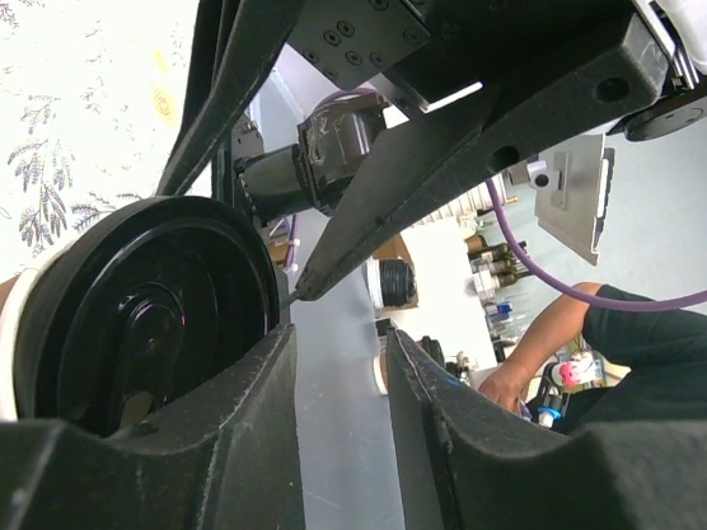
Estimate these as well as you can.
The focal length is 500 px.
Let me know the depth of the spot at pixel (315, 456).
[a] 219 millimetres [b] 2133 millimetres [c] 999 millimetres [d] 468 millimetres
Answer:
[d]
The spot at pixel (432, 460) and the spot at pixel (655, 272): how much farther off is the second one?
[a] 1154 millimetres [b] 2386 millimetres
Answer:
[b]
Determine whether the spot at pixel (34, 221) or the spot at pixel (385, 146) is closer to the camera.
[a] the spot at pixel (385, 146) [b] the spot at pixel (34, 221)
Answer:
[a]
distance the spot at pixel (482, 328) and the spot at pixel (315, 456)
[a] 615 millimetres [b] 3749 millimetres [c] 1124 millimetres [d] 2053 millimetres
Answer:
[d]
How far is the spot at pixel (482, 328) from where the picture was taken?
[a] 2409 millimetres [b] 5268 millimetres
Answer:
[a]
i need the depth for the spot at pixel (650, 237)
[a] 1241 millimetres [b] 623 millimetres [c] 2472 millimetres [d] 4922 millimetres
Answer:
[c]
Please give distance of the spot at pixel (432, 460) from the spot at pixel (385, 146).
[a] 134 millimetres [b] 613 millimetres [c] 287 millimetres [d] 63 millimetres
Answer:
[a]
